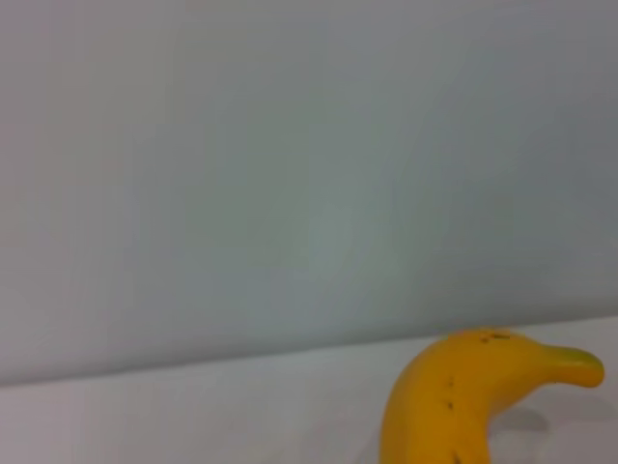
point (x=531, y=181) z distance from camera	0.350 m
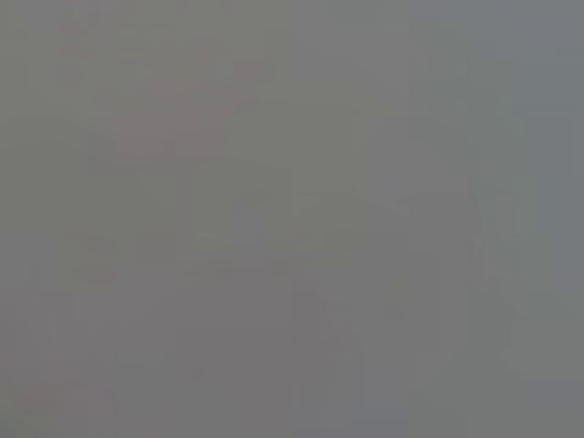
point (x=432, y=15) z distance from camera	0.079 m
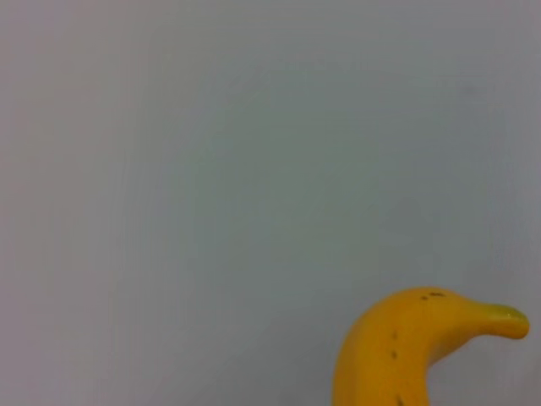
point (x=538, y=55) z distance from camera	0.342 m
